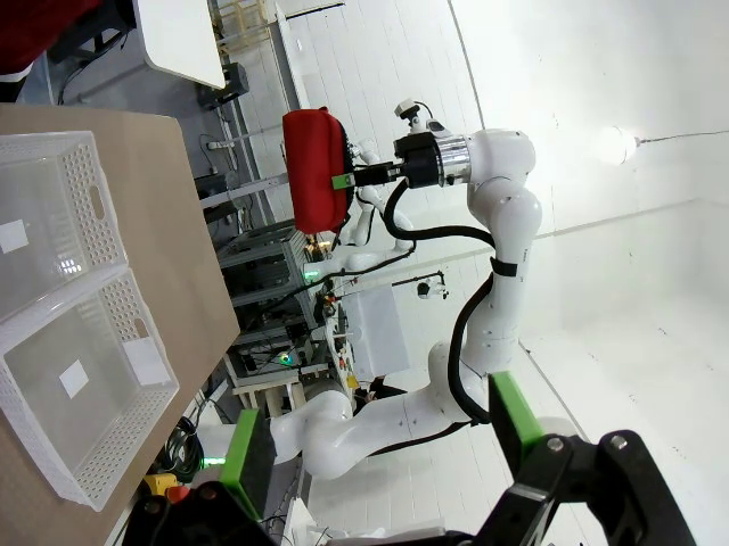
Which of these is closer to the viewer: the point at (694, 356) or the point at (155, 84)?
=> the point at (155, 84)
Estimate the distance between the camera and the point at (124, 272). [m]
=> 0.53 m
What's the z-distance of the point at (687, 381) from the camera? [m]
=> 3.27 m
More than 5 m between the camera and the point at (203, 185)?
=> no
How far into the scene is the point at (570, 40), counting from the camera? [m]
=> 3.74 m
